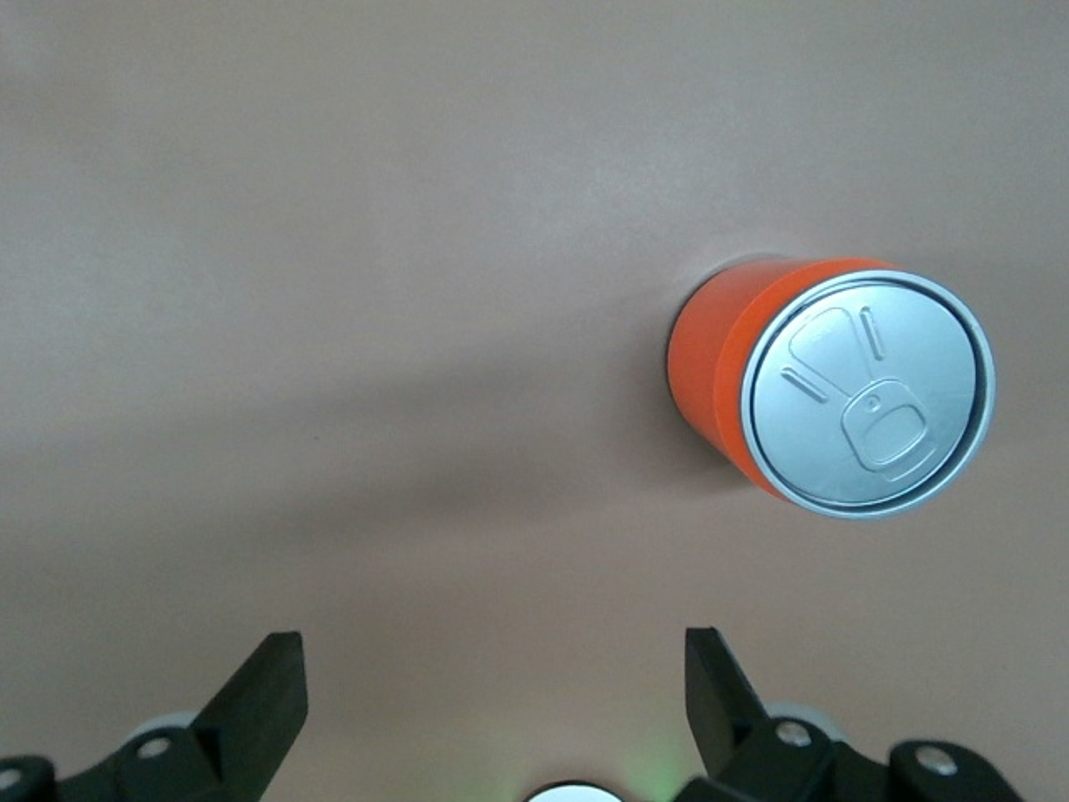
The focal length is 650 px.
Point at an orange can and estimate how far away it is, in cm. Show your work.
Pixel: (837, 376)
Opposite edges: (781, 495), (878, 261)
Span in the image = sqrt((878 - 781)^2 + (495 - 261)^2) = 253 px
Real span ≈ 16.2 cm
Depth = focal length * real span / span in the image = 650 * 16.2 / 253 = 41.6 cm
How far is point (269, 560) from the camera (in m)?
0.661
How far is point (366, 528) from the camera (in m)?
0.653
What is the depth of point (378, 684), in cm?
69.0
